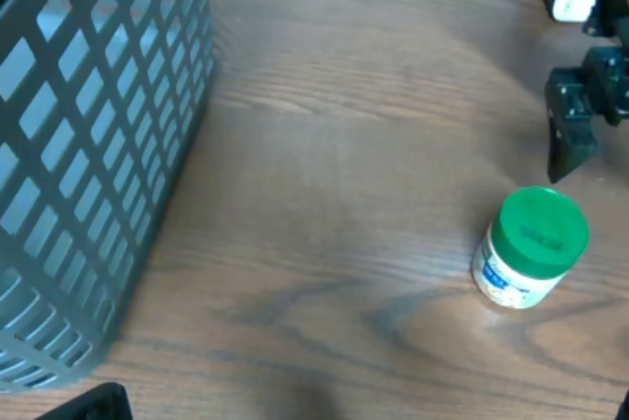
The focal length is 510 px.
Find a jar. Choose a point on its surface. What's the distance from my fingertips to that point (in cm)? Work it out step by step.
Where the fingertips would meet: at (365, 412), depth ≈ 9.5 cm
Jar: at (532, 247), depth ≈ 34.6 cm
Ahead = object depth − fingertip depth = 34.6 − 9.5 = 25.1 cm
Right of the fingertips ≈ 11.0 cm
Down from the fingertips ≈ -2.3 cm
Straight-line distance = √(ahead² + right² + down²) = √(25.1² + 11.0² + (-2.3)²) = 27.5 cm
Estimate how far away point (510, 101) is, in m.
0.546
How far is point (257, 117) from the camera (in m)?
0.501
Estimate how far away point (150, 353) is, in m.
0.377
